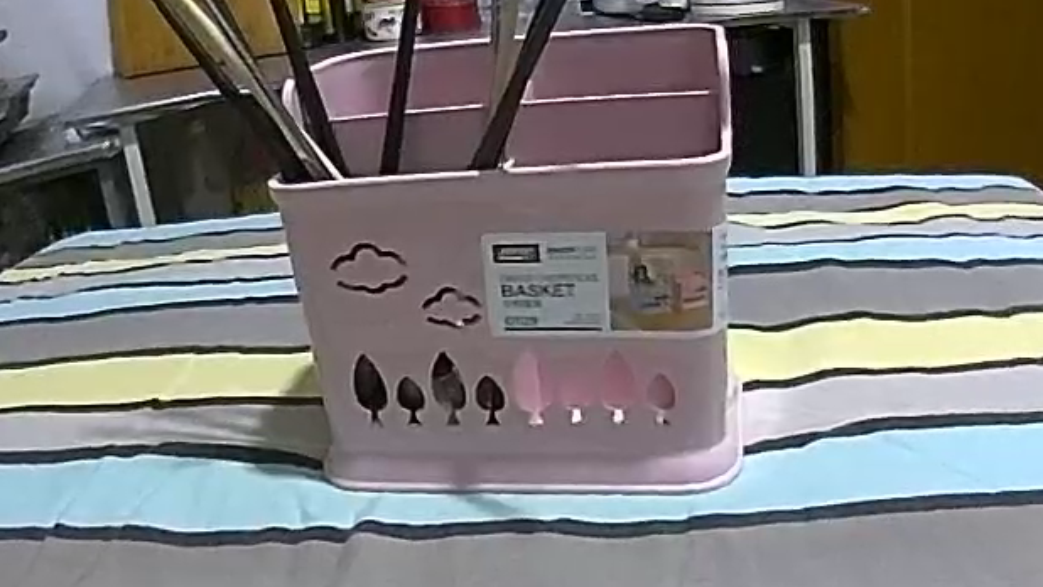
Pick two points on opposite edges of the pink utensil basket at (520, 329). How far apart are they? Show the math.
Actual size ≈ 13.8 cm
Edges: (293, 271), (723, 256)
Size in the image = √((723 - 293)² + (271 - 256)²) = 430 px
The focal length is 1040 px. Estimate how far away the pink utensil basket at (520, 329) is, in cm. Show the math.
Distance from the camera = focal length × actual size / size in the image = 1040 × 13.8 / 430 = 33.4 cm
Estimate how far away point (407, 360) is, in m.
0.344
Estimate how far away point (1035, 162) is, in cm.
175.7
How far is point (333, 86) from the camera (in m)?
0.371
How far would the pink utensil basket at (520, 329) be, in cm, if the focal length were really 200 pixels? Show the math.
Distance from the camera = focal length × actual size / size in the image = 200 × 13.8 / 430 = 6.4 cm
